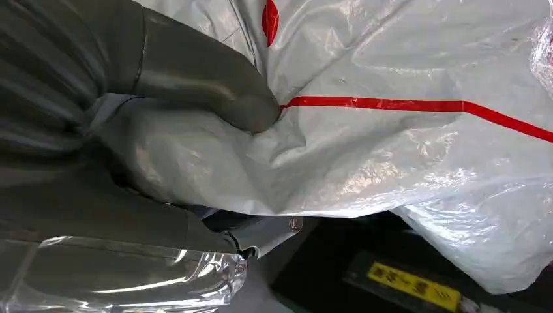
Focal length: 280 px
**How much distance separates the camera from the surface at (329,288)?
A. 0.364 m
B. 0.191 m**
A

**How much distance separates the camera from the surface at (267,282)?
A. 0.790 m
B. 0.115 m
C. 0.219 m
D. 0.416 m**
D

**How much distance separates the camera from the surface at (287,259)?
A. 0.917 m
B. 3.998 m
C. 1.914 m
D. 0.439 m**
D

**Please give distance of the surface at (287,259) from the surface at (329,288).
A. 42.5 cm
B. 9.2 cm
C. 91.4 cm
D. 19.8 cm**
B

